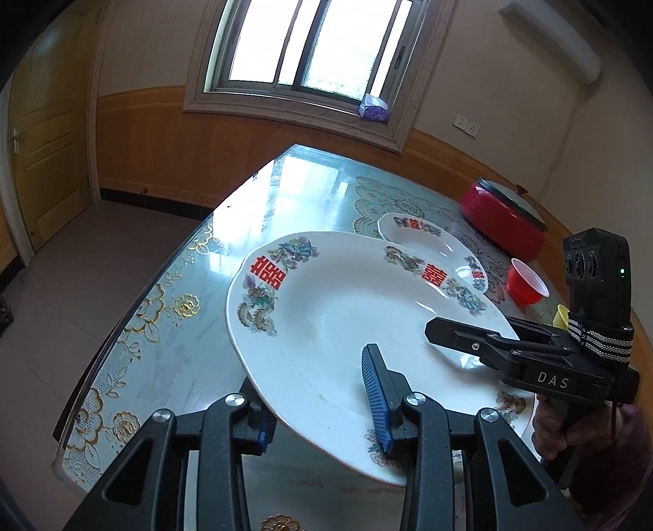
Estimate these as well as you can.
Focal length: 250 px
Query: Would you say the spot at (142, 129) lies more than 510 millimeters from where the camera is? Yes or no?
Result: yes
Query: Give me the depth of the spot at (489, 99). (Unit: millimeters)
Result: ~933 millimeters
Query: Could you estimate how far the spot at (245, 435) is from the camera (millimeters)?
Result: ~66 millimeters
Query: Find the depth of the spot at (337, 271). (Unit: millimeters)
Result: ~190 millimeters
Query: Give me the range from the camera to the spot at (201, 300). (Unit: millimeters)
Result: ~225 millimeters
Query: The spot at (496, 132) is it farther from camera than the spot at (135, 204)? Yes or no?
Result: no
